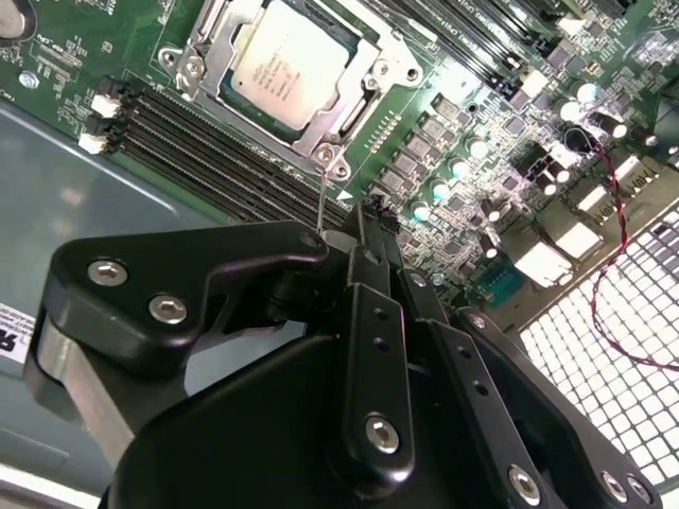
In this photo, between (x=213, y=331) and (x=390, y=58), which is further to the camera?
(x=390, y=58)

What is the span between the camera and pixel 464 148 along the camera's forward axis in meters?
0.202

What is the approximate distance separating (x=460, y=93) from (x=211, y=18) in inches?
4.42

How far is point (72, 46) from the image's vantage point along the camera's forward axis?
18.7 cm

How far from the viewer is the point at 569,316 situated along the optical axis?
192 millimetres

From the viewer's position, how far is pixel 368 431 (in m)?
0.063

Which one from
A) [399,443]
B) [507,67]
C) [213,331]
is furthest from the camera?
[507,67]

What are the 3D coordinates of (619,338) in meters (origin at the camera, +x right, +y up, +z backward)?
(0.112, -0.034, -0.165)

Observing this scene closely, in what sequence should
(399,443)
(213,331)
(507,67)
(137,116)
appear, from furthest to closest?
(137,116)
(507,67)
(213,331)
(399,443)

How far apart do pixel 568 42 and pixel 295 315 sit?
0.501ft

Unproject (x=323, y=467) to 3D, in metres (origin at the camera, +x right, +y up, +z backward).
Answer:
(-0.002, -0.032, -0.063)

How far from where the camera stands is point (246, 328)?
102 millimetres

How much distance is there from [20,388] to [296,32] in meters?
0.159

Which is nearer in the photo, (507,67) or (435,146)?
(507,67)

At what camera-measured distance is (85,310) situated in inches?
2.57

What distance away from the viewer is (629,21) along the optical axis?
0.171 m

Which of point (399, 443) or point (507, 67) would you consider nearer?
point (399, 443)

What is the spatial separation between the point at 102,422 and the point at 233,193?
16.5 cm

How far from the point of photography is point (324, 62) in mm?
179

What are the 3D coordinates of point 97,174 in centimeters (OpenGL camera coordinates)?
(-11.9, 3.9, -20.6)

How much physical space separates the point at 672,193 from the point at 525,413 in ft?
0.463

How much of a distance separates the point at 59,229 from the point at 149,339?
13.6 cm

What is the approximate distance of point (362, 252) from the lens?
121mm
